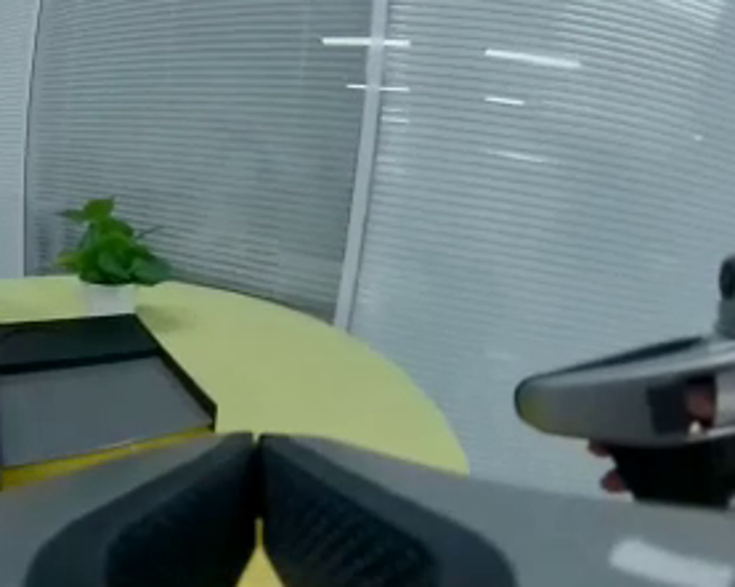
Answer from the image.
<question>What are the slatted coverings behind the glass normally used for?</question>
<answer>They are blinds, used to block light and give privacy.</answer>
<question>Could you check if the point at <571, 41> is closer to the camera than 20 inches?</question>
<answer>no</answer>
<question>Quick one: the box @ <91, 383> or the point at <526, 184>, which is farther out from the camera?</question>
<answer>the point at <526, 184></answer>
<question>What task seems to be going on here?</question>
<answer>It isn't clear, but someone seems to be using hand-held grippers near a table.</answer>
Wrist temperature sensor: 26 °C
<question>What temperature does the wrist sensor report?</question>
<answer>26 °C</answer>
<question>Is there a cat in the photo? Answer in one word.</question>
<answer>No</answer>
